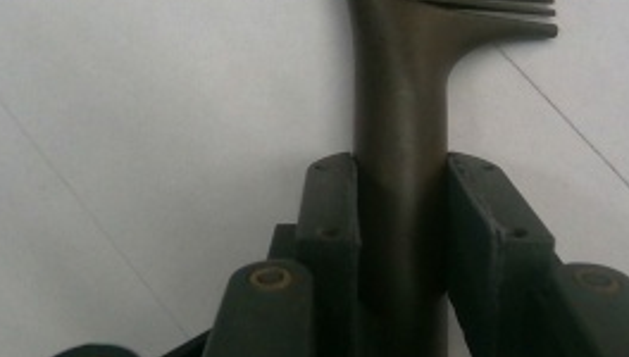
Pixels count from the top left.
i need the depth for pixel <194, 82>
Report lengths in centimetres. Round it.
12
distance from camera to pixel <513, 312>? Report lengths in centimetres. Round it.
7
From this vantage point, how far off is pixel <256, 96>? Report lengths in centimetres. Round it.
12
